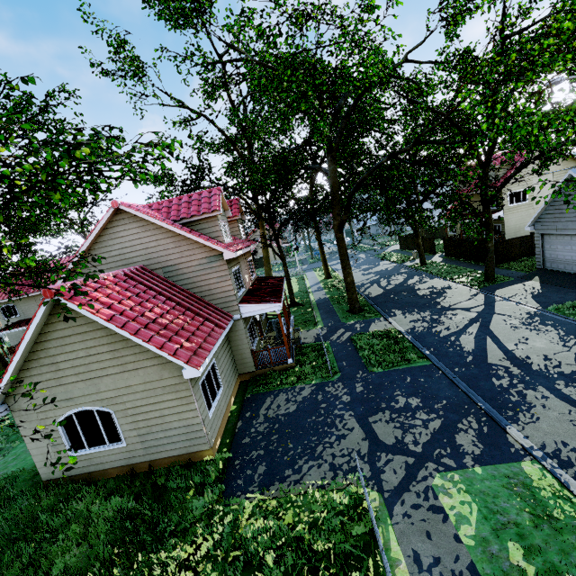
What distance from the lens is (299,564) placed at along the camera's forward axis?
579 cm

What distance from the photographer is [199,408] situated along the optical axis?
9.31 m

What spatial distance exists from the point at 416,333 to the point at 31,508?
17137 mm

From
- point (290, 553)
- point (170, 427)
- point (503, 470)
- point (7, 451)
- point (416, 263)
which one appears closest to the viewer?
point (290, 553)

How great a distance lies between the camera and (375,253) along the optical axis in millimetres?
48250

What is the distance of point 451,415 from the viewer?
367 inches

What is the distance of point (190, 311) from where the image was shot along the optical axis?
1192 centimetres

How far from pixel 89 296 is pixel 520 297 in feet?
71.4

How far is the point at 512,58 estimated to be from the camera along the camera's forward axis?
1158 cm

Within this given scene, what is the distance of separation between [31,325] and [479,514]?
12.5m

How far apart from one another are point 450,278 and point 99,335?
82.4 ft

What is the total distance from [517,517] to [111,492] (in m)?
11.0

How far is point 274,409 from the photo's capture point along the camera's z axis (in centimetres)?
1145

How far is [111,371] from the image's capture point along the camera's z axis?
9.05 metres

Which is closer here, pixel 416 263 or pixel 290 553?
pixel 290 553

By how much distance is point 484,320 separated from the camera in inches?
606

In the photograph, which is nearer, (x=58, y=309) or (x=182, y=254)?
(x=58, y=309)

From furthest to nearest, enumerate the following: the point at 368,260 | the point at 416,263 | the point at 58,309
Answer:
1. the point at 368,260
2. the point at 416,263
3. the point at 58,309

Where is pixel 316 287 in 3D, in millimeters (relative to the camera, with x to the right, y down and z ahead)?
(3172, -50, 32219)

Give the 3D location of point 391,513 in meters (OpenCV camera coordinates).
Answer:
(2.42, 5.24, 6.70)

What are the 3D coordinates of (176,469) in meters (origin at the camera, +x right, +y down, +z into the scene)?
(-3.52, 5.74, 9.12)

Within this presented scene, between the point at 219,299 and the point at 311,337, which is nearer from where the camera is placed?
the point at 219,299

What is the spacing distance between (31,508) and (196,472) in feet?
17.4
